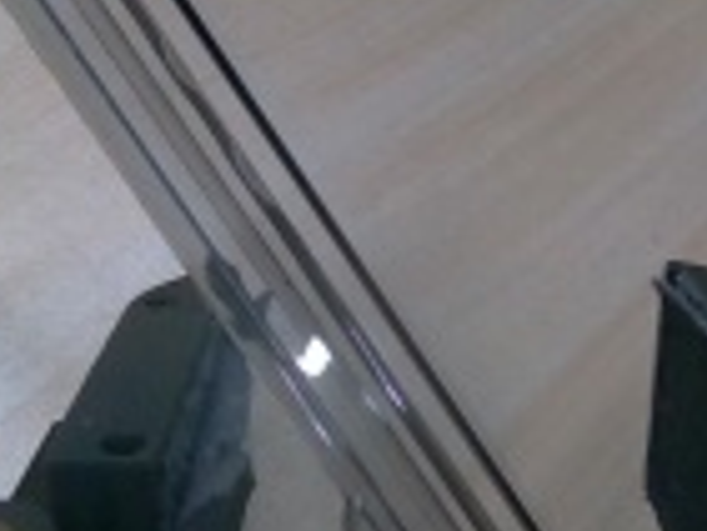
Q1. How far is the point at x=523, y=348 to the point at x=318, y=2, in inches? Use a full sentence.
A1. In the real scene, the point at x=523, y=348 and the point at x=318, y=2 are separated by 2.3 in, point to point.

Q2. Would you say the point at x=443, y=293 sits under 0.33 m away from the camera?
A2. Yes.

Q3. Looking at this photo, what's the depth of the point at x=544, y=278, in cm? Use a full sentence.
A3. The camera sees the point at x=544, y=278 at a depth of 14.6 cm.

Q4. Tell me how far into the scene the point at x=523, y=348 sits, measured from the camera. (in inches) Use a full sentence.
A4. In this image, the depth of the point at x=523, y=348 is roughly 5.4 in.

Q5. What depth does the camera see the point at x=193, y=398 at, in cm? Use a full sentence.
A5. In camera coordinates, the point at x=193, y=398 has a depth of 8.0 cm.

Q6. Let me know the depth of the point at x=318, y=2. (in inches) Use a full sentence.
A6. The point at x=318, y=2 lies at roughly 6.1 in from the camera.

